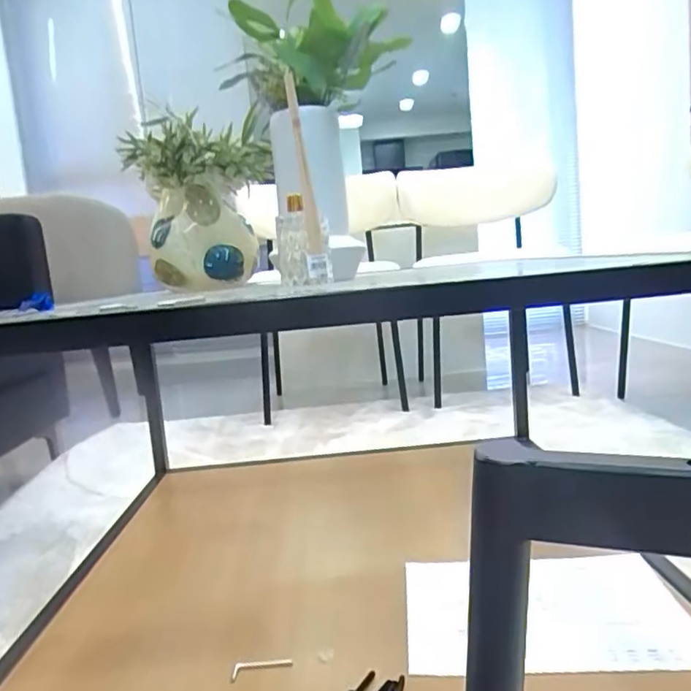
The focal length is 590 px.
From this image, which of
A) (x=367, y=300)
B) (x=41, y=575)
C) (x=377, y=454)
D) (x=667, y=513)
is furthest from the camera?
(x=377, y=454)

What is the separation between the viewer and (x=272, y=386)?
7.627ft

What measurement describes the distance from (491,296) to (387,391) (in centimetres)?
183.7

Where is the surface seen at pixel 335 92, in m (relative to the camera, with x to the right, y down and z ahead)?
(-0.012, -0.319, 0.737)

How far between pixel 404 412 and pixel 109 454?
85.9 centimetres

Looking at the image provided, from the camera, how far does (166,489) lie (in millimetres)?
1178

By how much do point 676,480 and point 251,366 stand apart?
9.220 ft

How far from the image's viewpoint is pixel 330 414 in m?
1.858

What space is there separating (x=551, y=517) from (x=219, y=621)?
59.8cm

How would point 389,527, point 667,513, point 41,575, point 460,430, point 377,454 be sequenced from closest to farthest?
point 667,513
point 389,527
point 41,575
point 377,454
point 460,430

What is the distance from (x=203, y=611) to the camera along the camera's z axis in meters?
0.717

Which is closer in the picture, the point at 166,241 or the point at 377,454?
the point at 166,241

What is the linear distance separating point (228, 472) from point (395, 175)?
122.3 cm

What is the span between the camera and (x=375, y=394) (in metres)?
2.284

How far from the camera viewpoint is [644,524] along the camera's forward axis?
19.6 cm

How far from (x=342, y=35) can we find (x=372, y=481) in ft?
2.438

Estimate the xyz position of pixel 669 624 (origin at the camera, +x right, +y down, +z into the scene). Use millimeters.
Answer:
(333, 287, 602)

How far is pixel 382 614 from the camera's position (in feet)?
2.168

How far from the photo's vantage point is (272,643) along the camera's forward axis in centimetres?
64.3

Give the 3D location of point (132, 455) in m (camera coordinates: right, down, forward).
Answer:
(-0.579, 0.299, 1.592)

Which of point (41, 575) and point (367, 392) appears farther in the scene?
point (367, 392)

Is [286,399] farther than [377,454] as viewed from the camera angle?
Yes

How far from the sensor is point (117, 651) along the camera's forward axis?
672 millimetres
